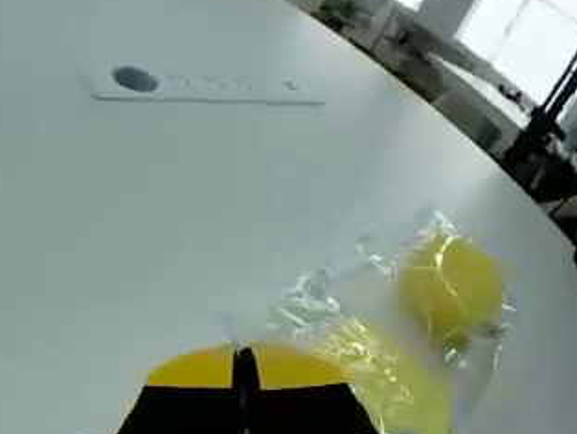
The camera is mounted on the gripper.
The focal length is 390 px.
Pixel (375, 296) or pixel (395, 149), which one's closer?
pixel (375, 296)
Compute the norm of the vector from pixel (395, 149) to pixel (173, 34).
32.1cm
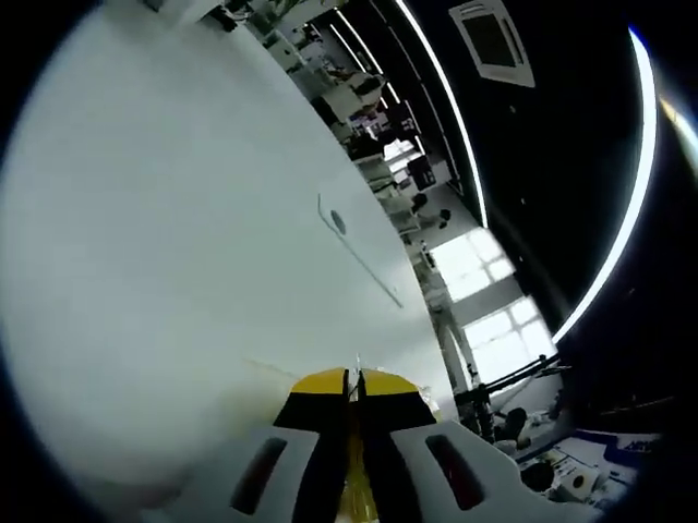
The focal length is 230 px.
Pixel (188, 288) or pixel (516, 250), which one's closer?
pixel (188, 288)
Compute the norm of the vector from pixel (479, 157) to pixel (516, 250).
214.8cm
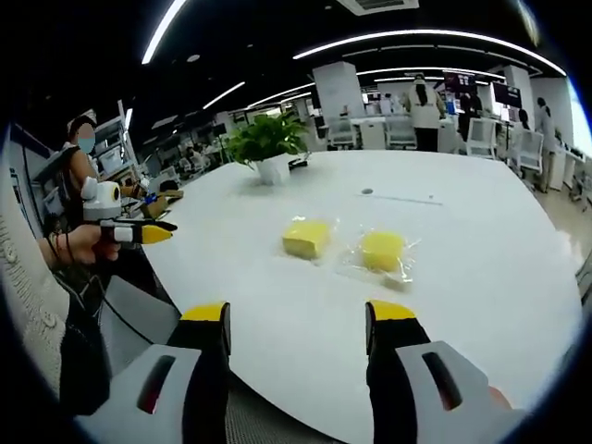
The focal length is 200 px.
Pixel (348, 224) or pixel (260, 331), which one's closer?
pixel (260, 331)
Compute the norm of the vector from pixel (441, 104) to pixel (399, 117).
79.1cm
